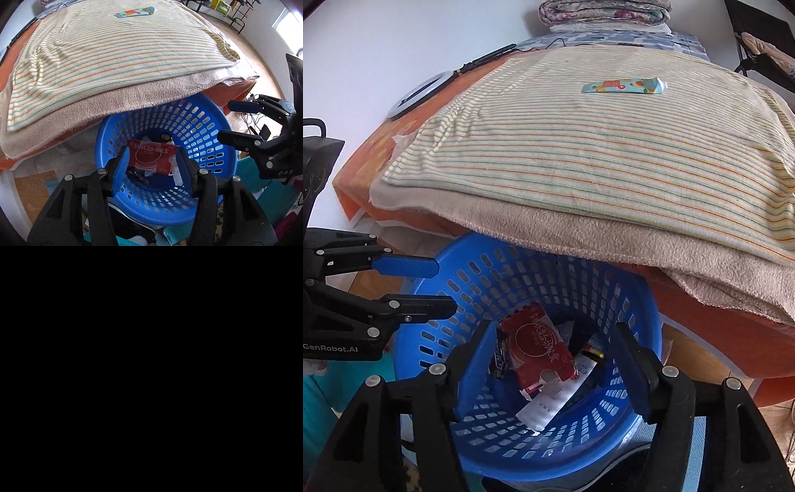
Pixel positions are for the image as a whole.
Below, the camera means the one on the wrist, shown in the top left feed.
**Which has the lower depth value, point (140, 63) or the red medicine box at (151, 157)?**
point (140, 63)

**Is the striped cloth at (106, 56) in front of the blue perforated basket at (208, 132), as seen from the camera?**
yes

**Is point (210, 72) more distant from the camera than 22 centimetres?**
no

